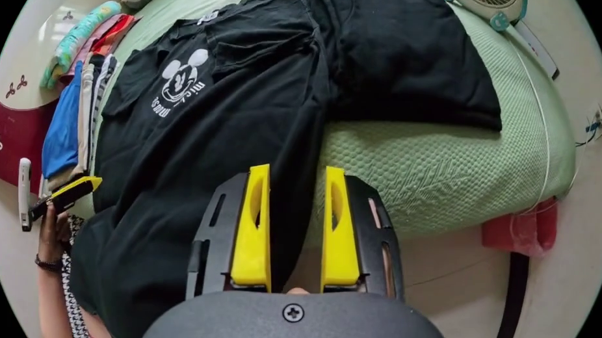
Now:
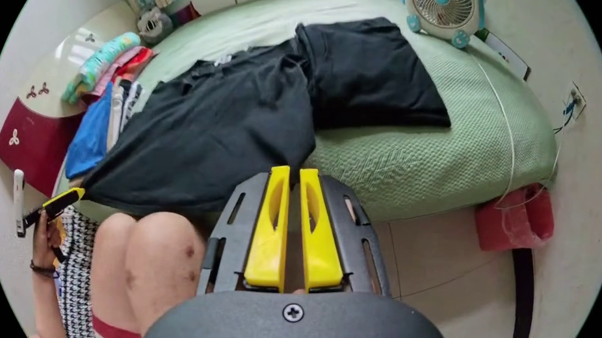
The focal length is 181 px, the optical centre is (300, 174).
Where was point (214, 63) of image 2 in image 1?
[198, 21]
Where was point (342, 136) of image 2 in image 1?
[377, 136]
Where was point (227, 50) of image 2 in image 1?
[215, 5]
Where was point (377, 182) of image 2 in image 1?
[415, 204]
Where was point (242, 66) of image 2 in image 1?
[232, 24]
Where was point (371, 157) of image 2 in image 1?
[414, 170]
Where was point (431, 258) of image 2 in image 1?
[435, 250]
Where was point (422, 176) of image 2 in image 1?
[465, 195]
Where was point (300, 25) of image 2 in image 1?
out of view
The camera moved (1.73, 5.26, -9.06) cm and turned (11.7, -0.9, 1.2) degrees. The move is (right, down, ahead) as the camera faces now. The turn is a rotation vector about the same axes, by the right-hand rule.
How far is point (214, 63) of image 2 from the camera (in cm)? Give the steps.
In image 1: (198, 21)
Lens distortion: too large to triangulate
Estimated depth ≈ 47.0 cm
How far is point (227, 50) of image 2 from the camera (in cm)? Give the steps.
In image 1: (215, 5)
Lens distortion: too large to triangulate
Estimated depth ≈ 50.0 cm
